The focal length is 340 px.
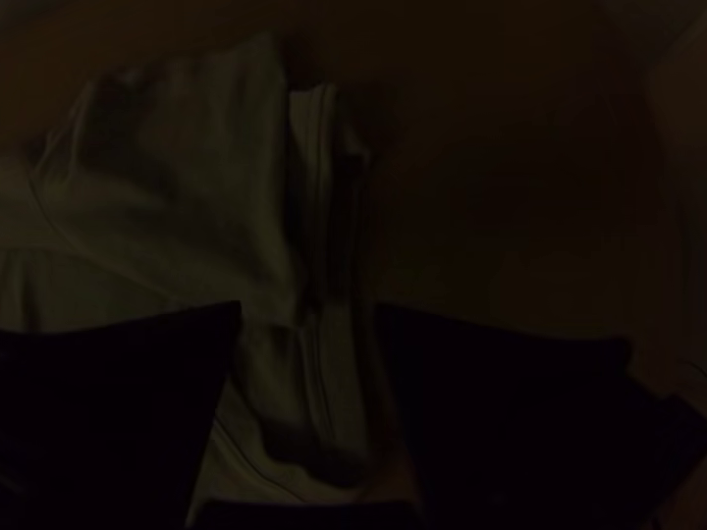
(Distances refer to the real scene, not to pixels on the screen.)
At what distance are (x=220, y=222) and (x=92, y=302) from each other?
0.319 ft

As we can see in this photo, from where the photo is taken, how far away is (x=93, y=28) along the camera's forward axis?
0.17 metres

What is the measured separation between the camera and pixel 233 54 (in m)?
0.17

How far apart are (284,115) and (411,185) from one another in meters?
0.07

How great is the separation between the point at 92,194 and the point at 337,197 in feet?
0.46

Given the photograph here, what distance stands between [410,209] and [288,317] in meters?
0.08

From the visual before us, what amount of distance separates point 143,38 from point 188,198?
144 millimetres

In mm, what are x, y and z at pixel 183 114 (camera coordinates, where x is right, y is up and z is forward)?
(-96, 85, 161)

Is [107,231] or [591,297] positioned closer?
[107,231]

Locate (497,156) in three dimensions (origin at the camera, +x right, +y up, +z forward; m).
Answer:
(0.086, 0.060, 0.178)

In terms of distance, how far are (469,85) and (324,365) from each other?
7.18 inches

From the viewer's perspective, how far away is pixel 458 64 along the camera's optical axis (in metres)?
0.18

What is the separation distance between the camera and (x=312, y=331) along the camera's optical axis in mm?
161

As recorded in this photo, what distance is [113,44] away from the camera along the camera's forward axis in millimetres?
166

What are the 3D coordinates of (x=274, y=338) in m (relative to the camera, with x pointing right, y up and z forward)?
(-0.038, -0.036, 0.160)

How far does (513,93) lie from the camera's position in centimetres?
18.2

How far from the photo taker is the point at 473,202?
0.573 ft

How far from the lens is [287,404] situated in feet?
0.52

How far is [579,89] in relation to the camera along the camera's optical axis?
0.19m

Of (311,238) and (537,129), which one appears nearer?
(311,238)

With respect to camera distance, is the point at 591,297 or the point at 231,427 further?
the point at 591,297
